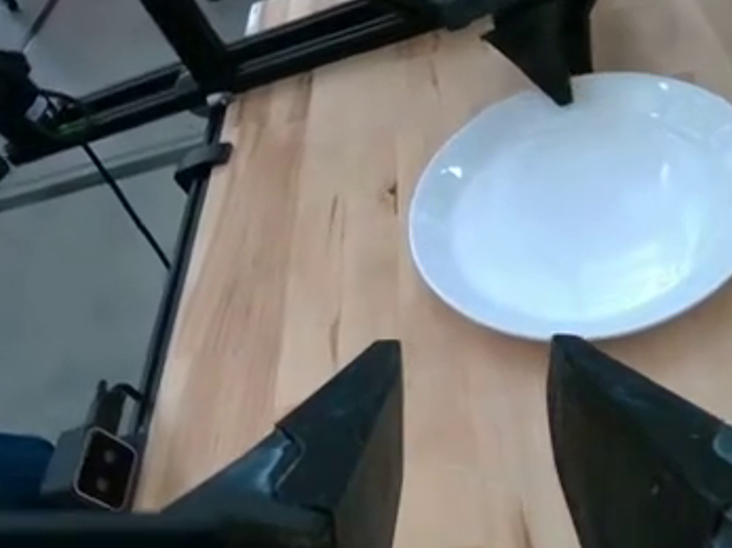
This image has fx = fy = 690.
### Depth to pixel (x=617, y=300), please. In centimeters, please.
39.6cm.

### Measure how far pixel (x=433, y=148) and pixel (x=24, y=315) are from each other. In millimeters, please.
1643mm.

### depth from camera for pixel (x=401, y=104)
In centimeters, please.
60.8cm.

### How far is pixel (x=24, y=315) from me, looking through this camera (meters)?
1.874m.

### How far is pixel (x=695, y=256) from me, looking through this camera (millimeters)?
386mm.

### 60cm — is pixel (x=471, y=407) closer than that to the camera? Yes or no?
Yes.

